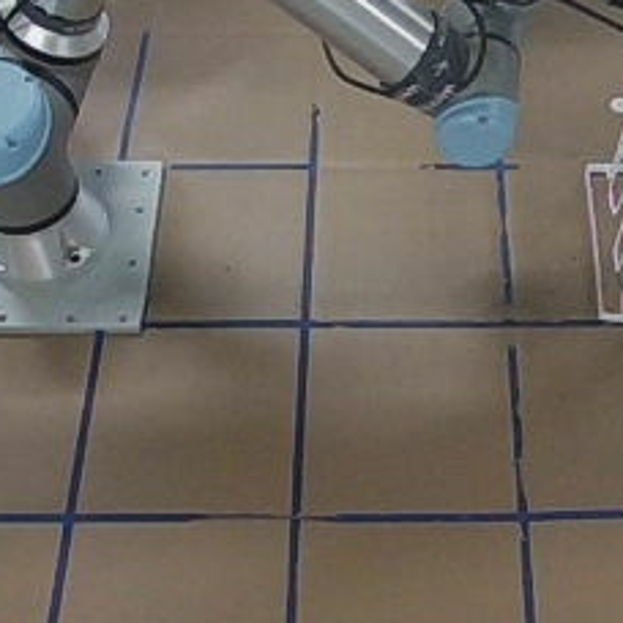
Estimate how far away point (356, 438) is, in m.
1.106
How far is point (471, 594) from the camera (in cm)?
102.1
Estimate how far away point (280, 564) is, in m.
1.036
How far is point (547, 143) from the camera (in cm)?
131.5
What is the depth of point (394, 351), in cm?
115.8
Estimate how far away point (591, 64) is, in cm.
138.7
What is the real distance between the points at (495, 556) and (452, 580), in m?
0.052
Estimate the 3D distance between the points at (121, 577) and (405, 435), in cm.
33.3
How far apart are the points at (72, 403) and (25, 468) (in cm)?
8.8
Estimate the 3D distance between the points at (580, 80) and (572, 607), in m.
0.729
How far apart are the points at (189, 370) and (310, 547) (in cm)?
25.8
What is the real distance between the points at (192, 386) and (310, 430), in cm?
14.7
